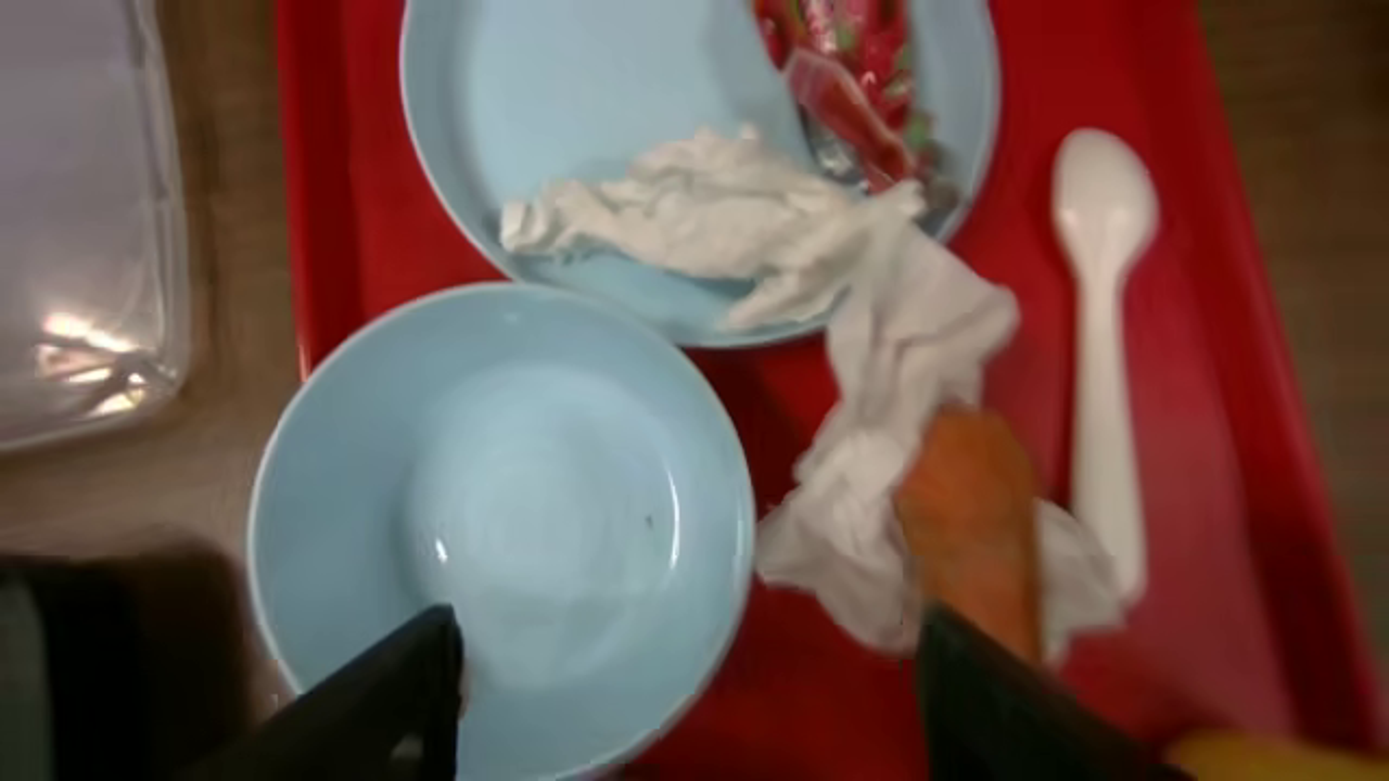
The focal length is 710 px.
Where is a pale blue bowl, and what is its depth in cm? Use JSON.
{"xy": [500, 521], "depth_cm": 21.2}
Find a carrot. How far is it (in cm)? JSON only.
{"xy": [966, 521], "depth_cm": 18.5}
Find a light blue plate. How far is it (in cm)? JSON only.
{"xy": [565, 109], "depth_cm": 23.2}
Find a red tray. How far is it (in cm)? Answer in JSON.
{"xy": [1216, 434], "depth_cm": 23.0}
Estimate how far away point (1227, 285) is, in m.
0.229
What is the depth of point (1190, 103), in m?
0.235
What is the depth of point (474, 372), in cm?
20.0
